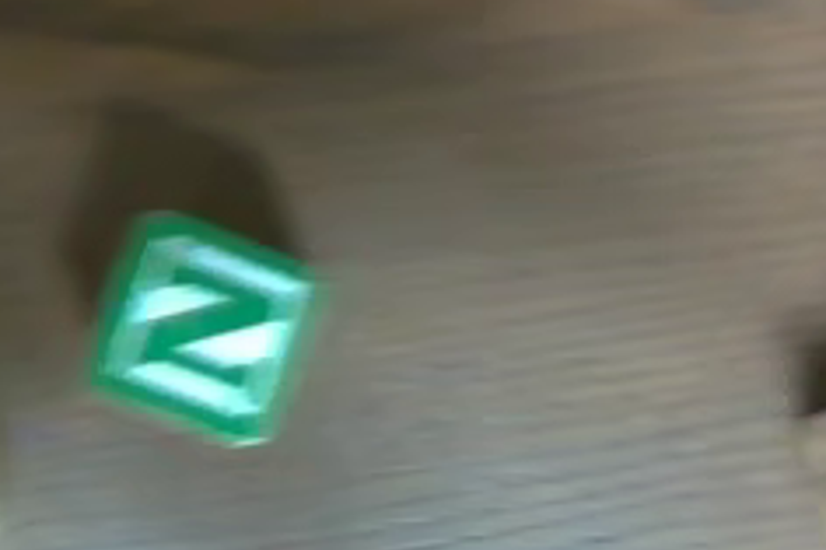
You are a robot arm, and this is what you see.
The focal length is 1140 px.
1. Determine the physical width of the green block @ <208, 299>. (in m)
0.032 m
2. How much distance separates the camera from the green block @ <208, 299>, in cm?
17.5 cm
